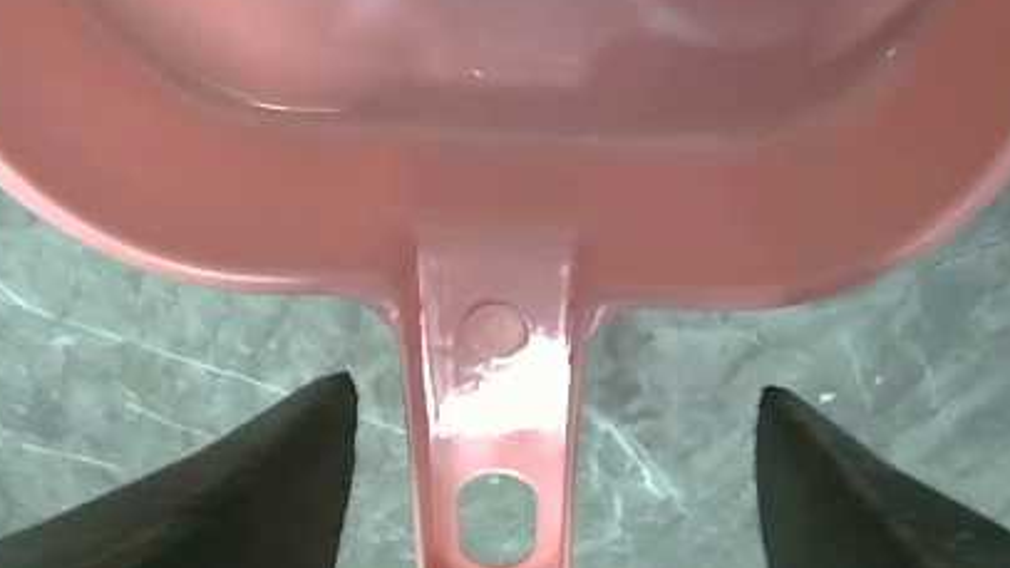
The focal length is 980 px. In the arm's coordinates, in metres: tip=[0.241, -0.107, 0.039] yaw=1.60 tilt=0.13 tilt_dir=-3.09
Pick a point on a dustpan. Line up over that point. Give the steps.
Dustpan: pixel (502, 18)
Where the gripper would land: (556, 406)
Gap right in the picture: about -0.009 m
Gap up in the picture: about 0.048 m
Picture right, in the arm's axes = (cos(yaw), sin(yaw)) = (cos(1.60), sin(1.60)) = (-0.029, 1.000)
Picture up, in the arm's axes = (-sin(yaw), cos(yaw)) = (-1.000, -0.029)
Move = gap right * picture right + gap up * picture up = -0.009 * (-0.029, 1.000) + 0.048 * (-1.000, -0.029) = (-0.048, -0.010) m
Goal = tip + move = (0.241, -0.107) + (-0.048, -0.010) = (0.193, -0.117) m
Distance to move = sqrt((-0.048)^2 + (-0.010)^2) = 0.049 m
Lined up before the move (within 0.02 m)? 0.049 >= 0.02, so no
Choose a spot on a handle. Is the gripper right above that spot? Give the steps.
Handle: pixel (485, 323)
Where the gripper would land: (556, 406)
Gap right in the picture: about -0.009 m
Gap up in the picture: about 0.022 m
Picture right, in the arm's axes = (cos(yaw), sin(yaw)) = (cos(1.60), sin(1.60)) = (-0.029, 1.000)
Picture up, in the arm's axes = (-sin(yaw), cos(yaw)) = (-1.000, -0.029)
Move = gap right * picture right + gap up * picture up = -0.009 * (-0.029, 1.000) + 0.022 * (-1.000, -0.029) = (-0.022, -0.010) m
Goal = tip + move = (0.241, -0.107) + (-0.022, -0.010) = (0.219, -0.117) m
Distance to move = sqrt((-0.022)^2 + (-0.010)^2) = 0.024 m
Lined up (within 0.02 m)? 0.024 >= 0.02, so no
